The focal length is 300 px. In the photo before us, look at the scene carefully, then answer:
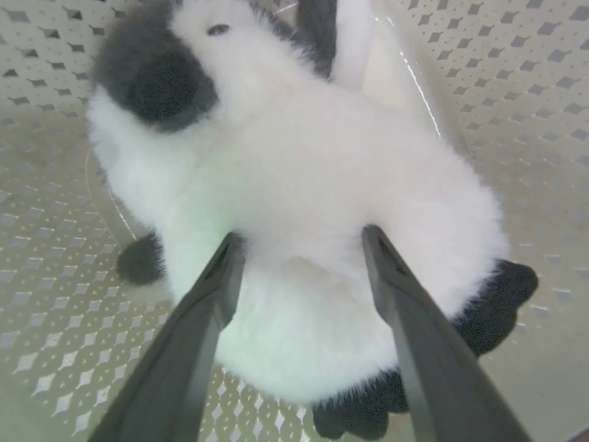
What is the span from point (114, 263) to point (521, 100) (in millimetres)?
264

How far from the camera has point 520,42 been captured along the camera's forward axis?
0.140 m

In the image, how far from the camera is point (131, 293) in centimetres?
20.4

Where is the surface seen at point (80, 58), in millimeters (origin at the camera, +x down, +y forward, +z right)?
(-106, 200, -140)

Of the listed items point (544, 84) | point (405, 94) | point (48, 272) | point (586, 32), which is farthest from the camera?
point (405, 94)

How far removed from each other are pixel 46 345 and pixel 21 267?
4.4 cm

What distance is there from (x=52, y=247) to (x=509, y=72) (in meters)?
0.270

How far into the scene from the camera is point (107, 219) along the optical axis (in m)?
0.220

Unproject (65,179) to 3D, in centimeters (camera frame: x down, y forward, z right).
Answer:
(-2.8, 20.3, -15.2)

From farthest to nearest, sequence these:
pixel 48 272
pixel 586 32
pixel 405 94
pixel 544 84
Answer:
1. pixel 405 94
2. pixel 48 272
3. pixel 544 84
4. pixel 586 32

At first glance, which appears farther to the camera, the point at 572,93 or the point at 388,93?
the point at 388,93

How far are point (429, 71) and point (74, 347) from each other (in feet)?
0.891

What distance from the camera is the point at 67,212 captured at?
0.196 m

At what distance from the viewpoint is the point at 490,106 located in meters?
0.169

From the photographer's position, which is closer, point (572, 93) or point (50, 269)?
point (572, 93)

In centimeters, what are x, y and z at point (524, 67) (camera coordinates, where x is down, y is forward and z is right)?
(-7.5, 14.2, 11.1)

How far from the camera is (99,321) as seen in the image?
0.174 metres

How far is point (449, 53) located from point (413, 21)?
1.53 inches

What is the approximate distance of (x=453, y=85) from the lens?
0.627ft

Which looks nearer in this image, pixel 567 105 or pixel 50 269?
pixel 567 105

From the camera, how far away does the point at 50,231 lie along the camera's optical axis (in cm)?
18.1

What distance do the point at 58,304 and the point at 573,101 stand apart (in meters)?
0.273

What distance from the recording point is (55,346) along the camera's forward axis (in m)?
0.149
